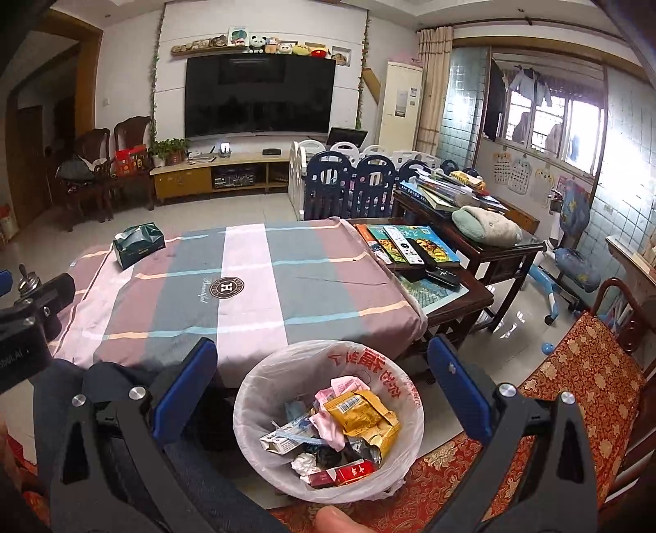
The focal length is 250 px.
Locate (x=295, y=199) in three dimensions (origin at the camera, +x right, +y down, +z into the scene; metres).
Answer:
(-0.250, -0.573, 2.110)

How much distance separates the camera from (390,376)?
15.45 inches

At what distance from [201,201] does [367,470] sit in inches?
103.83

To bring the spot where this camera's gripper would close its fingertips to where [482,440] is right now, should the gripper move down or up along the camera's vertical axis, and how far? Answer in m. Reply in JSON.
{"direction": "down", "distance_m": 0.022}

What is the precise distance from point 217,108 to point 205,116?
15.3 centimetres

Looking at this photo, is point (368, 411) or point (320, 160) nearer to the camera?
point (368, 411)

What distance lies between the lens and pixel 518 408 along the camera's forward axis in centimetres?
5.5

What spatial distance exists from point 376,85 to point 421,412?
340.7cm

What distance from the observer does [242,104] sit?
2.26 m

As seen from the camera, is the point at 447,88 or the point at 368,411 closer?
the point at 368,411

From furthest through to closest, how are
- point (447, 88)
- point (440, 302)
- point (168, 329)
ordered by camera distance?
point (447, 88) → point (440, 302) → point (168, 329)

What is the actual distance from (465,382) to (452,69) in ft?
11.97

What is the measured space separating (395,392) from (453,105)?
10.967 feet

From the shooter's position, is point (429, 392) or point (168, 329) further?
point (429, 392)

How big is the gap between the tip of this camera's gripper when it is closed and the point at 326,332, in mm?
355

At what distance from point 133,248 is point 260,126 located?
8.054ft

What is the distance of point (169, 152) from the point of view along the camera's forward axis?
6.651 feet

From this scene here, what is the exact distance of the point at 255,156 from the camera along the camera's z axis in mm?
2439

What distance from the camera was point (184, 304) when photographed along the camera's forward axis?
48.9 cm

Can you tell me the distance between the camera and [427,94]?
2.40 m

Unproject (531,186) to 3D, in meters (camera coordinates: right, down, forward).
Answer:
(2.876, -1.112, 2.508)

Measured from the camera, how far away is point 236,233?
2.560 ft

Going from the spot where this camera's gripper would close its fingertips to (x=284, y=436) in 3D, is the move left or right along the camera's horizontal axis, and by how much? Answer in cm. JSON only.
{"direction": "left", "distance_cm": 6.6}

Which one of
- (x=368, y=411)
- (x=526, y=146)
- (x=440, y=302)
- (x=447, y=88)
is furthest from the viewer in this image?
(x=526, y=146)

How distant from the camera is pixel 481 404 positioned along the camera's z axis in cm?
6.5

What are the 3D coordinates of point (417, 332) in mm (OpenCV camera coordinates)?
(204, 146, 516)

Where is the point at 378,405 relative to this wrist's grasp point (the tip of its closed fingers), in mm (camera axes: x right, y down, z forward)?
(84, 184, 220)
